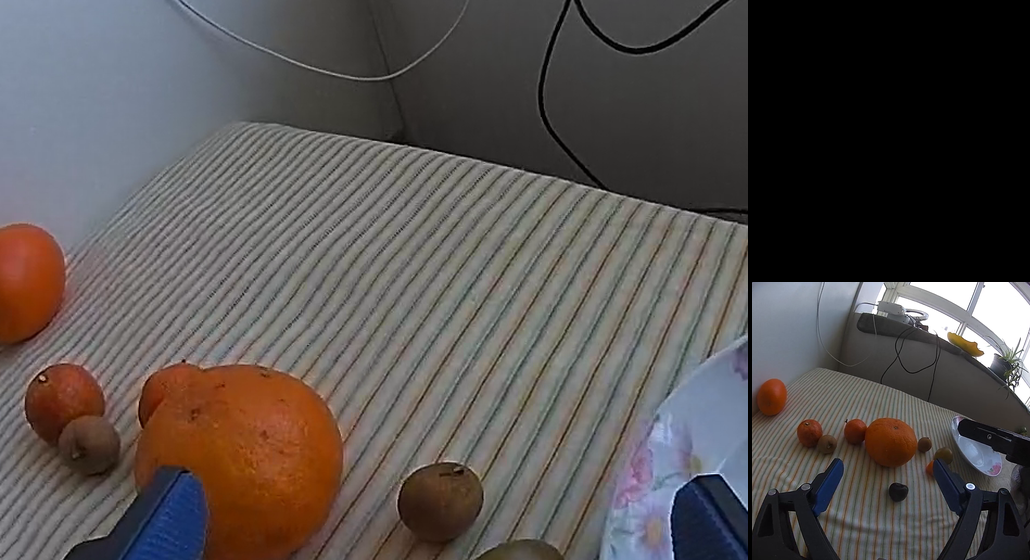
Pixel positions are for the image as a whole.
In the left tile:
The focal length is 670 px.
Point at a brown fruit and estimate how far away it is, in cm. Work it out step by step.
Pixel: (441, 501)
Endpoints: (409, 528), (475, 471)
Span in the image = √((475 − 409)² + (528 − 471)²) = 87 px
True span ≈ 2.8 cm
Depth = focal length × true span ÷ span in the image = 670 × 2.8 ÷ 87 = 21.6 cm
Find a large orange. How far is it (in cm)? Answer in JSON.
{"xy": [256, 461], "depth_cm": 19.1}
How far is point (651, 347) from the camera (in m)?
0.246
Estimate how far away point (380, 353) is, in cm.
27.4
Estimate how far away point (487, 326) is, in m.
0.272
